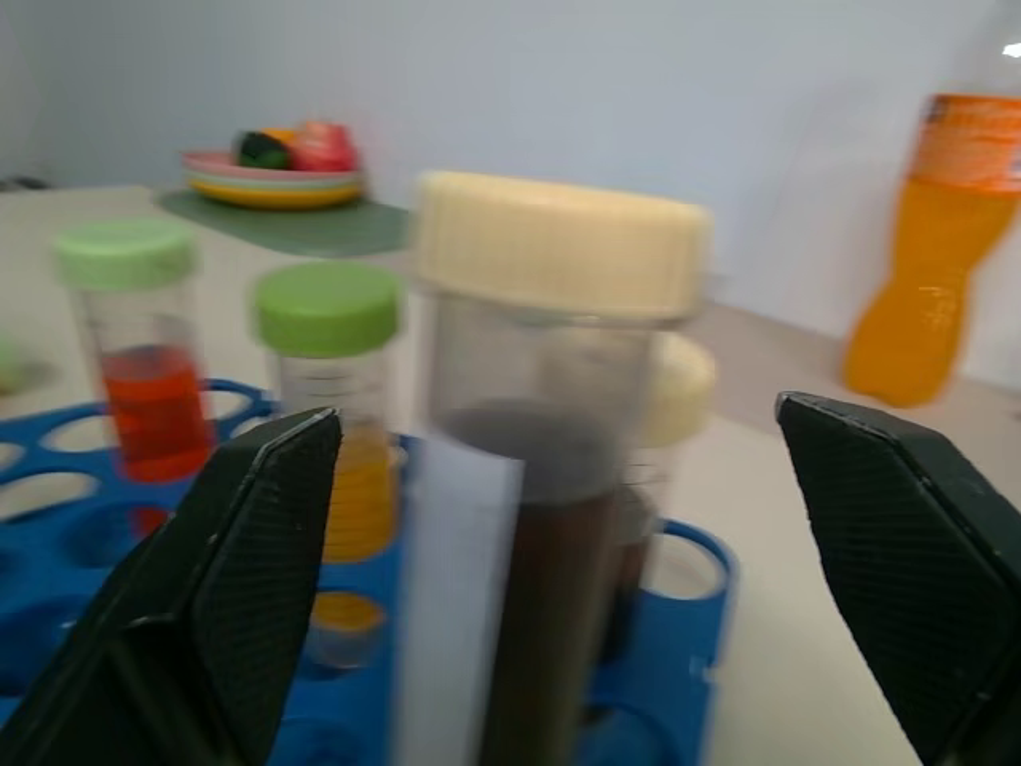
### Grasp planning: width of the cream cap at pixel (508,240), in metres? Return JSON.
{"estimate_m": 0.015}

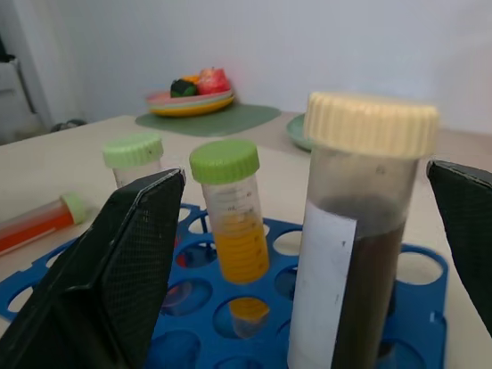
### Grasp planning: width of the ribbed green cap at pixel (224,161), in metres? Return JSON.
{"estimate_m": 0.033}

